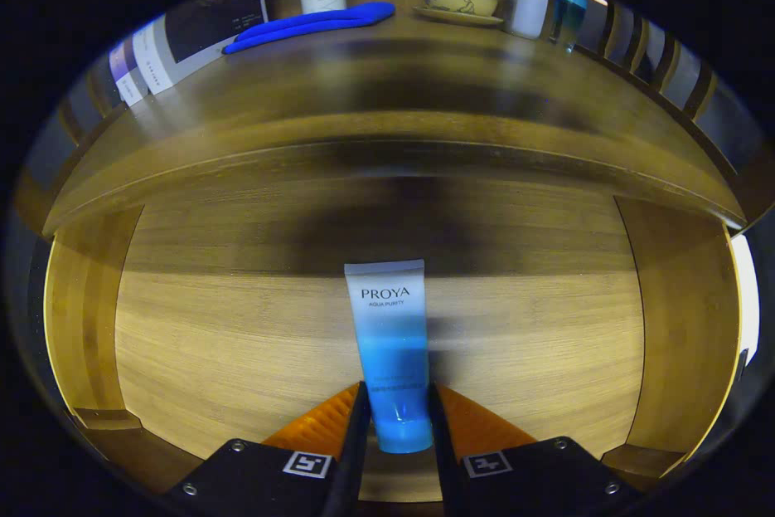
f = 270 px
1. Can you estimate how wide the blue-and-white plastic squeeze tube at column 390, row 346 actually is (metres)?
The physical width of the blue-and-white plastic squeeze tube at column 390, row 346 comes out to 0.030 metres.
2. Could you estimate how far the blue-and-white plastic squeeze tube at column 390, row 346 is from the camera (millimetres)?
The z-distance from the camera to the blue-and-white plastic squeeze tube at column 390, row 346 is 115 millimetres.
